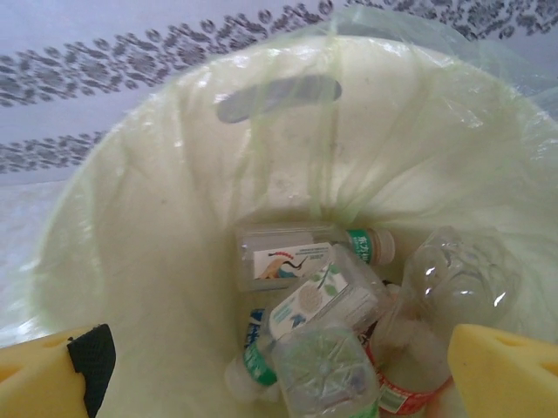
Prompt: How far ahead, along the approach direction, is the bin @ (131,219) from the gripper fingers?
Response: 0.129 m

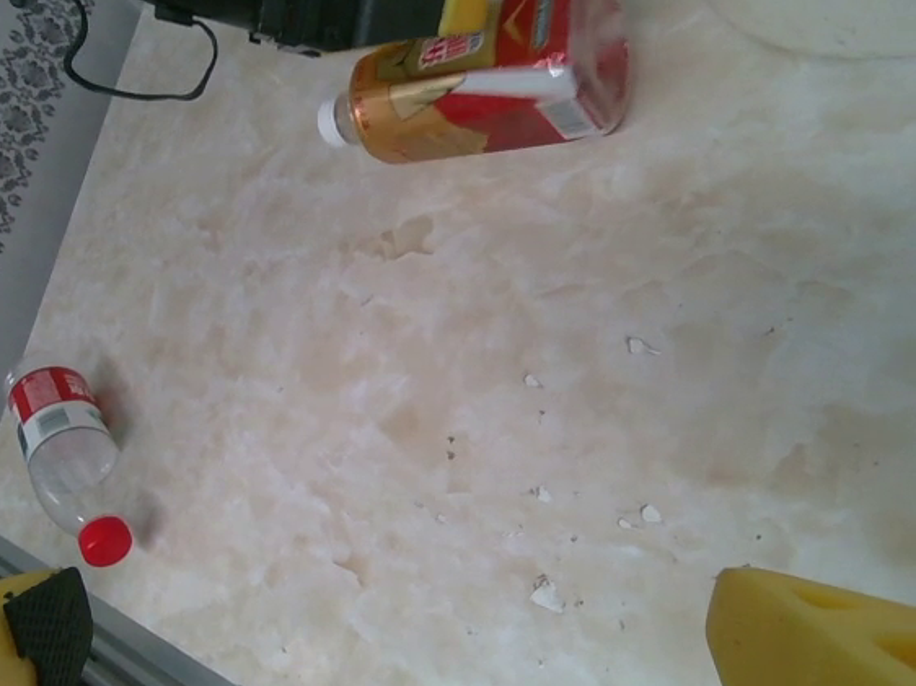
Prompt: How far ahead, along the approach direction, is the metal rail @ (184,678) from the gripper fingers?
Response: 0.204 m

